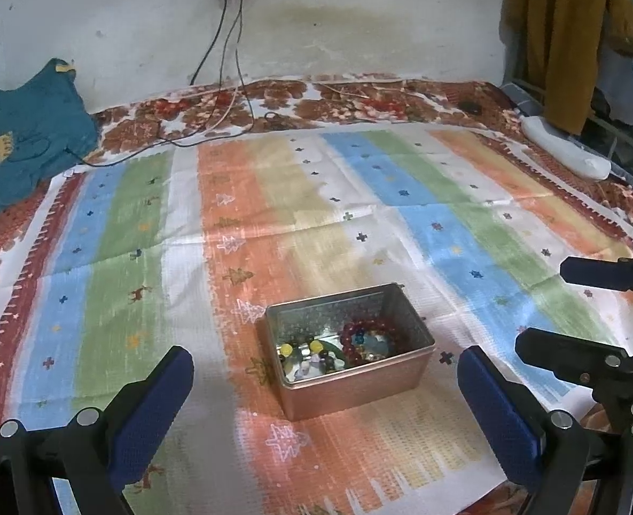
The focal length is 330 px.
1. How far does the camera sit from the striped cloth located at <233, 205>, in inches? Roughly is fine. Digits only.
22
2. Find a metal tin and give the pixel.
<349, 377>
